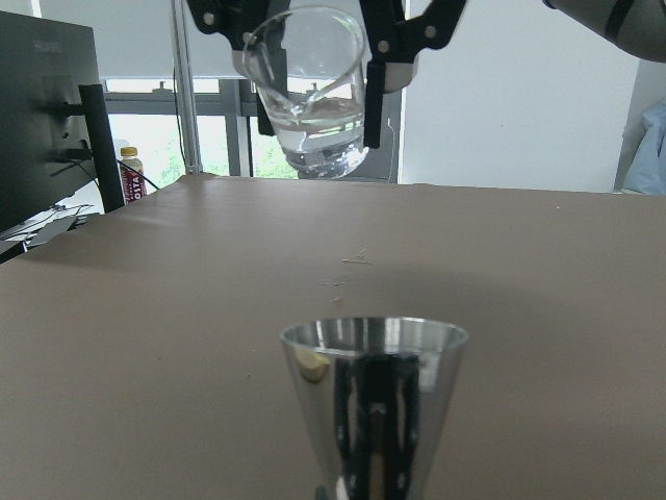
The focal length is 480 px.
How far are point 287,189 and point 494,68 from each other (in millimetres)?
1336

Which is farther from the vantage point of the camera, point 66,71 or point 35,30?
point 66,71

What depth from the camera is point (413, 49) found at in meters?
0.233

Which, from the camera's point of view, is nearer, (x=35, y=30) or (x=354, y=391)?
(x=354, y=391)

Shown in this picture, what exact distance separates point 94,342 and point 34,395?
0.287 feet

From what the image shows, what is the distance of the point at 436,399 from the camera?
114 mm

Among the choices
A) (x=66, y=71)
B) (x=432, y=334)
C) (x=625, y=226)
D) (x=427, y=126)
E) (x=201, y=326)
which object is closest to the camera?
(x=432, y=334)

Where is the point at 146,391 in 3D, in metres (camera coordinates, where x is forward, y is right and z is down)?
(0.426, -0.165, 0.122)

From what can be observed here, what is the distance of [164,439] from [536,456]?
0.913ft

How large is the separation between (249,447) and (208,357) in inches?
5.21

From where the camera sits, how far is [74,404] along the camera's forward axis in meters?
0.408

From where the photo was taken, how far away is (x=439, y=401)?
0.116 meters

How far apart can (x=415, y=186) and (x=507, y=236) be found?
35.9cm

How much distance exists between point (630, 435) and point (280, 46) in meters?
0.377

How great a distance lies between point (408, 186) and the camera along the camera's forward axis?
1121 millimetres

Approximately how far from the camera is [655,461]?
13.68 inches

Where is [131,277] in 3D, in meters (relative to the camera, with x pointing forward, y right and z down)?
(0.649, -0.271, 0.033)

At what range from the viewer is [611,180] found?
2064 mm

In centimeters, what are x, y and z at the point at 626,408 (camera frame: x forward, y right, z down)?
(40.2, 24.4, 13.0)

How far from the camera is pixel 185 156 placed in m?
1.199

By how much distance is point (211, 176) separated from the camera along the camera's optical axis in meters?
1.209

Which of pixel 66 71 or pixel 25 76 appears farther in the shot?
pixel 66 71

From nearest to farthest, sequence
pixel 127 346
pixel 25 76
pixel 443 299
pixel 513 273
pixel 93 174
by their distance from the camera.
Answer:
pixel 127 346
pixel 443 299
pixel 513 273
pixel 25 76
pixel 93 174
